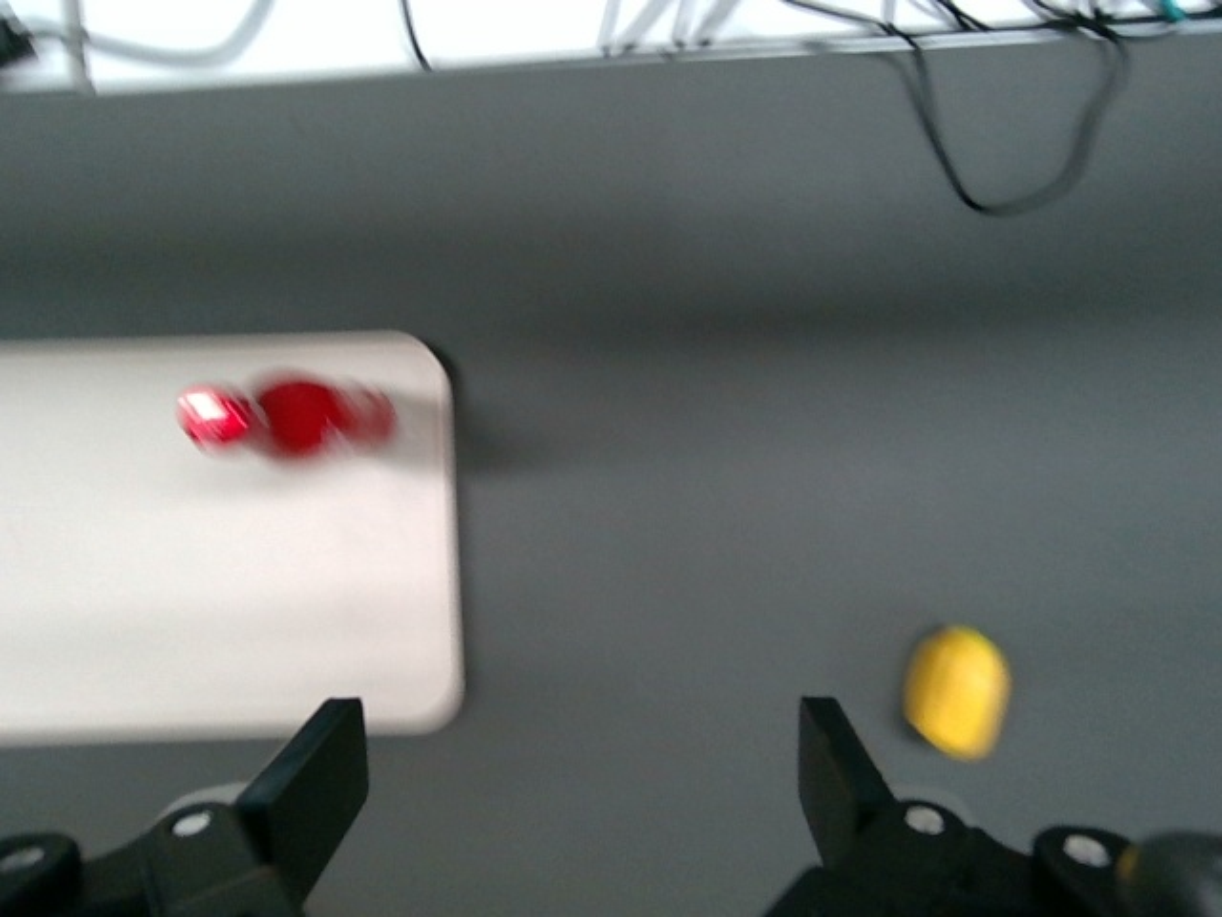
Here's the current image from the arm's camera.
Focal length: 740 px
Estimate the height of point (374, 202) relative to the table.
0.000 m
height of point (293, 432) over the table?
0.146 m
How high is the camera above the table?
0.506 m
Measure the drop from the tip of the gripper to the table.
0.353 m
